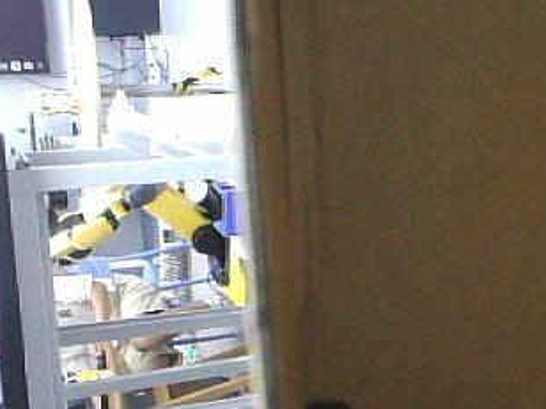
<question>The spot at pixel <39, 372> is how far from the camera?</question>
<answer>5 ft</answer>
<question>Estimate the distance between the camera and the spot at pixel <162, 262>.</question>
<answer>13 ft</answer>
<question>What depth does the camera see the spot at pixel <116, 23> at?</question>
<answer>15 ft</answer>
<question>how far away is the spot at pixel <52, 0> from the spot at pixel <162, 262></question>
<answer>6 ft</answer>
